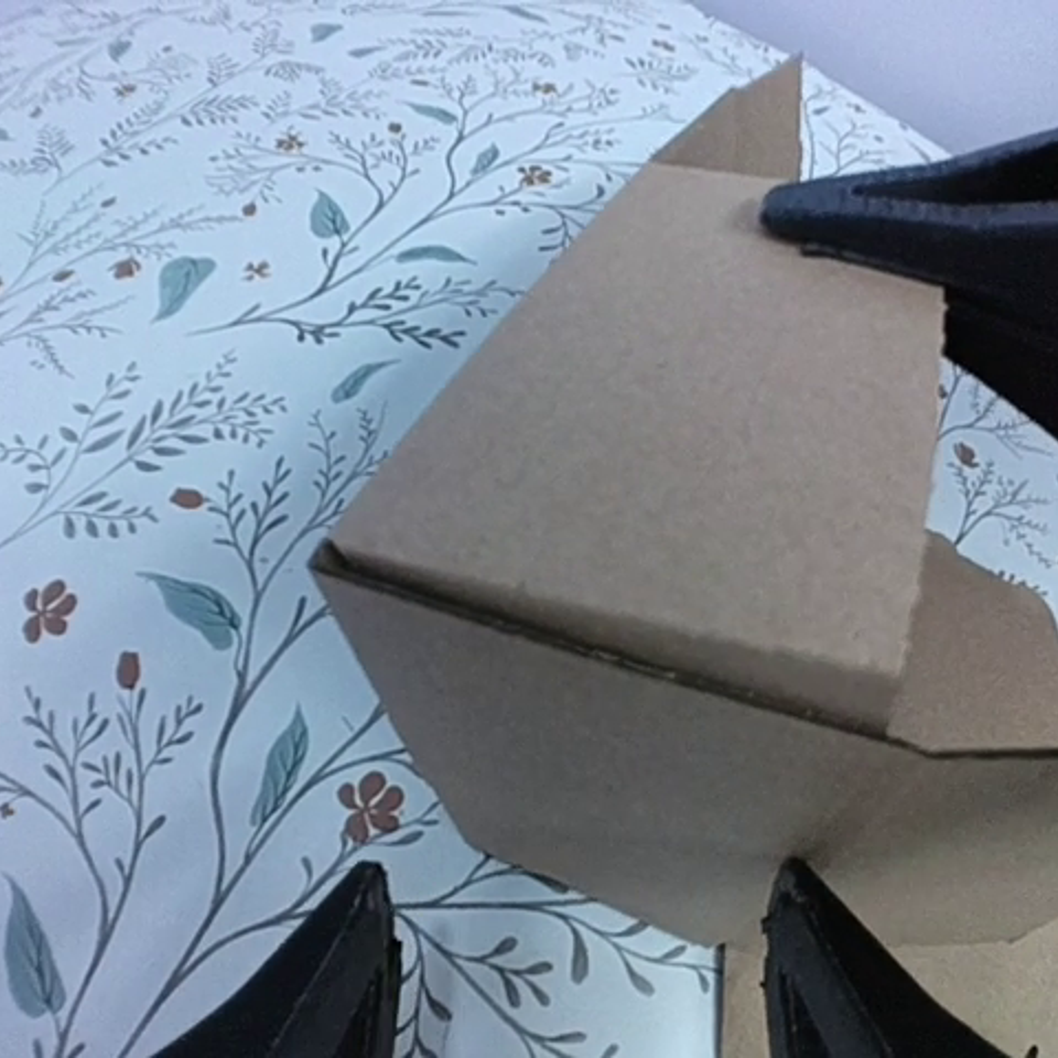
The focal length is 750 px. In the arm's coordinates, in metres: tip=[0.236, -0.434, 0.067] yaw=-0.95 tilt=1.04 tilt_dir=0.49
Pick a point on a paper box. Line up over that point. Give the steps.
Paper box: pixel (666, 638)
Going straight down, the gripper lands at: (516, 927)
Offset right in the picture ≈ -0.004 m
Offset up in the picture ≈ 0.018 m
Picture right, in the arm's axes = (cos(yaw), sin(yaw)) = (cos(-0.95), sin(-0.95)) = (0.582, -0.813)
Picture up, in the arm's axes = (-sin(yaw), cos(yaw)) = (0.813, 0.582)
Move = offset right × picture right + offset up × picture up = -0.004 × (0.582, -0.813) + 0.018 × (0.813, 0.582) = (0.012, 0.014) m
Goal = tip + move = (0.236, -0.434) + (0.012, 0.014) = (0.248, -0.420) m
Distance to move = √(0.012² + 0.014²) = 0.018 m
Lined up already (within 0.02 m)? 0.018 < 0.02, so yes
